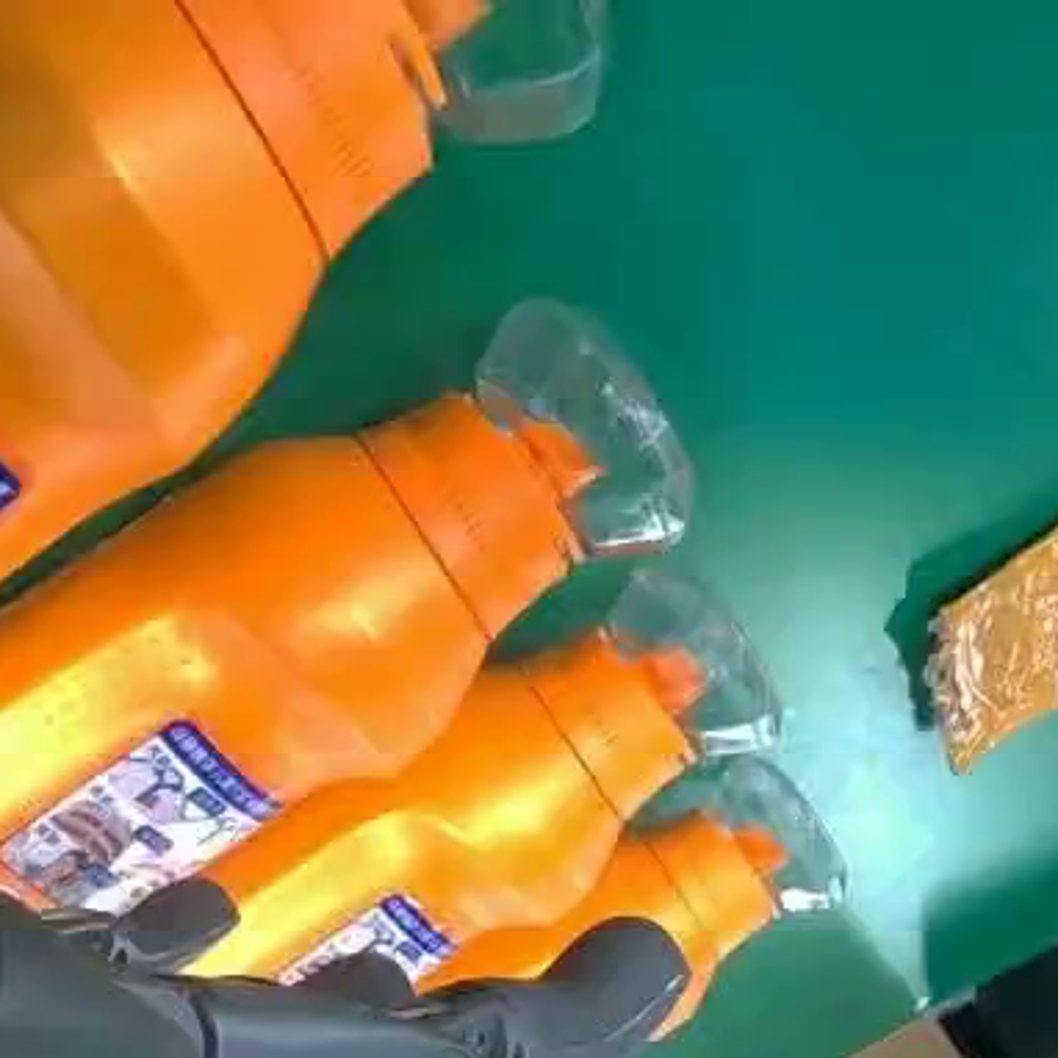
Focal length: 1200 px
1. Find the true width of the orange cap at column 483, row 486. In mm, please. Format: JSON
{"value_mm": 40}
